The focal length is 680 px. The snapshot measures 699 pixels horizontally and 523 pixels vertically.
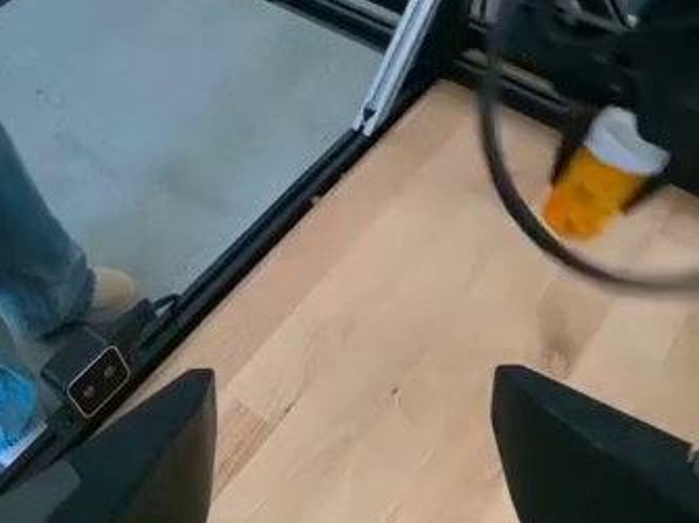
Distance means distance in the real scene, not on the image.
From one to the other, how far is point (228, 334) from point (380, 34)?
0.362m

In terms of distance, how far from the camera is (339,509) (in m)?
0.424

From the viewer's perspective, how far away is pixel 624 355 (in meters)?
0.494

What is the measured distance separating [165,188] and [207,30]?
60.4 centimetres

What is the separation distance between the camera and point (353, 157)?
1.973 feet

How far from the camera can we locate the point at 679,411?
47.0 centimetres

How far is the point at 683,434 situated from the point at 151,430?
18.28 inches

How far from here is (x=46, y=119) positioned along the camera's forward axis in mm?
1716

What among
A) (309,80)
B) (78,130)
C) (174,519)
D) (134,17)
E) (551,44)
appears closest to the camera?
(174,519)

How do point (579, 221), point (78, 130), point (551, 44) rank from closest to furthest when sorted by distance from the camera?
point (551, 44) < point (579, 221) < point (78, 130)

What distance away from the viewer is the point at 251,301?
51.3 centimetres

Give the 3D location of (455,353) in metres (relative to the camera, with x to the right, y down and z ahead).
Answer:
(0.076, 0.066, 0.491)

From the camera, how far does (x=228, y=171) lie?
5.314ft

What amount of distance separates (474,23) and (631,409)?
38.6cm

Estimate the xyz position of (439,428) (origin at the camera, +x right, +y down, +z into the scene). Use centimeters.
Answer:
(6.0, 11.3, 45.8)

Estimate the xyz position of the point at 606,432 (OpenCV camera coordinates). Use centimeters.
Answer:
(3.0, 2.0, 8.1)

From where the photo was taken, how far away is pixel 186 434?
0.081 metres

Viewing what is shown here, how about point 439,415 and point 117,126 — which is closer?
point 439,415

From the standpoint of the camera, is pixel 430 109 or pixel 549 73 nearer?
pixel 549 73

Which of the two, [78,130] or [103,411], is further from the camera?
[78,130]

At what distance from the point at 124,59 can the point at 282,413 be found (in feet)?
5.436

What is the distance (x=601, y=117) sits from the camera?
350 millimetres

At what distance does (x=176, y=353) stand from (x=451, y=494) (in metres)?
0.217
